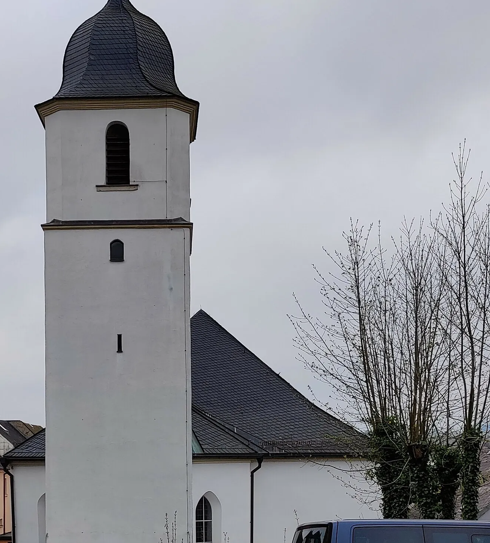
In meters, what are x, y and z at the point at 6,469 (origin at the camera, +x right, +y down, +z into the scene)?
(-6.08, 5.04, 26.84)

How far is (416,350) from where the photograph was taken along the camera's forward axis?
19.5m

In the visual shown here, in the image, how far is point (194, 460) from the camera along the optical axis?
86.0 ft

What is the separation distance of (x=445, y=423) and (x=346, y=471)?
6.05 meters

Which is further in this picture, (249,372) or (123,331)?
(249,372)

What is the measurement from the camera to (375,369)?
65.1 ft

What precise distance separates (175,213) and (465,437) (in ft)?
27.5

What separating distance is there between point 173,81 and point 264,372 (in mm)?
10047

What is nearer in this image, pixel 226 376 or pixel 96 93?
pixel 96 93

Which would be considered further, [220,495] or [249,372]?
[249,372]

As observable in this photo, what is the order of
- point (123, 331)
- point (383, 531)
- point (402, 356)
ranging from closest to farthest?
point (383, 531), point (402, 356), point (123, 331)

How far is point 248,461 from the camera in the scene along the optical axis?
2693cm

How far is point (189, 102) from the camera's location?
24463 millimetres

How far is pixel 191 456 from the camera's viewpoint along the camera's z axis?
76.4ft

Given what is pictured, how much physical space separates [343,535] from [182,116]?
49.2ft

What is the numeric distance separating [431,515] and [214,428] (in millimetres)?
9150

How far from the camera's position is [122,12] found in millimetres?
25659

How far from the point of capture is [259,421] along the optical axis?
29010 mm

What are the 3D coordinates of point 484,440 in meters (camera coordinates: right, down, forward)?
(4.26, 3.00, 19.14)

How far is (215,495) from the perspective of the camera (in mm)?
26332

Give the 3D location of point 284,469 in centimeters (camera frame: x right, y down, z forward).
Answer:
(99, 506, 2733)

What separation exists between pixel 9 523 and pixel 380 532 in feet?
190

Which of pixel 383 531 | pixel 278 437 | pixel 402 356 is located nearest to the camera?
pixel 383 531
